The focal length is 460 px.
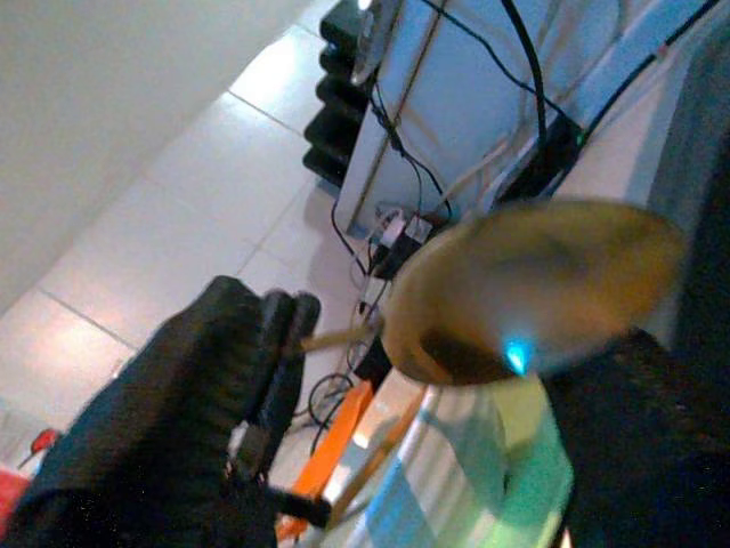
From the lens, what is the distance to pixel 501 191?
54.7 cm

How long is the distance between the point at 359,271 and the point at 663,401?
2.777 feet

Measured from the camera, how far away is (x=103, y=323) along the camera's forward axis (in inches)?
34.01

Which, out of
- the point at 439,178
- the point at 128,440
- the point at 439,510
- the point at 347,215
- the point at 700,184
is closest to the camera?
the point at 128,440

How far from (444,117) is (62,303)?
2.548ft

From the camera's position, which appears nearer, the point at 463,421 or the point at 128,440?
the point at 128,440

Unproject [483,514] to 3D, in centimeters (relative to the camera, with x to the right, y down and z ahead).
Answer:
(5.3, 10.6, 19.7)

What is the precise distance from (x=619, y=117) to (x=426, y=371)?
15.41 inches

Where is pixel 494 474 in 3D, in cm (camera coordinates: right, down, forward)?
(6.0, 9.2, 20.4)

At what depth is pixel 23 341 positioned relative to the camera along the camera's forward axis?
2.781ft

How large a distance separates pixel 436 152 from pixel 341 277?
0.360 m

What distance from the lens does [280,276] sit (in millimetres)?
892

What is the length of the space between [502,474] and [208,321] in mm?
183

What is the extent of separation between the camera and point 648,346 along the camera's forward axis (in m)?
0.070

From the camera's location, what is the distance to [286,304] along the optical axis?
7.86 inches

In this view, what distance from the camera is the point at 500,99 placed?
1.623 ft

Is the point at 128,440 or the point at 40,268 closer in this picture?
the point at 128,440

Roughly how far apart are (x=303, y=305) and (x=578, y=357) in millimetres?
141

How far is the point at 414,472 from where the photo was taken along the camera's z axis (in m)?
0.183

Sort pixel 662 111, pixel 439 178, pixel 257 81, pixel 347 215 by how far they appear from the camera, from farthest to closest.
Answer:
pixel 257 81, pixel 347 215, pixel 439 178, pixel 662 111

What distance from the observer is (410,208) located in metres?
0.762

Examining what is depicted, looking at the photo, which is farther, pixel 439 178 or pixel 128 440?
pixel 439 178

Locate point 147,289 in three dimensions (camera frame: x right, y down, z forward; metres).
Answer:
(-0.409, 0.041, 0.883)
